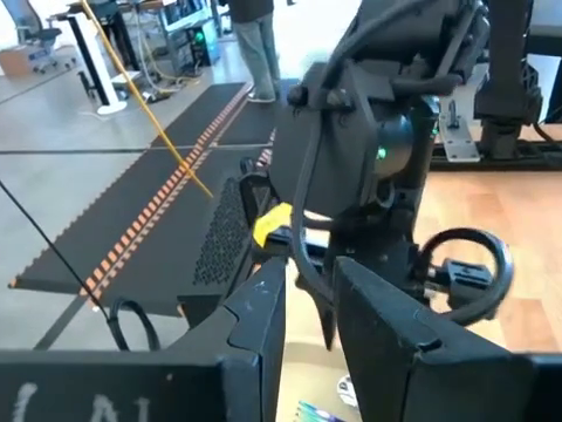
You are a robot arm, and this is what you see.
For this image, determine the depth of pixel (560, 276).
17.9 in
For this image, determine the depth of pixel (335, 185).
7.8 in
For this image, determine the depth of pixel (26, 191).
104.8 in
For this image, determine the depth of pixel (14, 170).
116.9 in
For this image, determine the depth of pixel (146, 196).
93.8 in
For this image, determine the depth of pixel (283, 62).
165.4 in
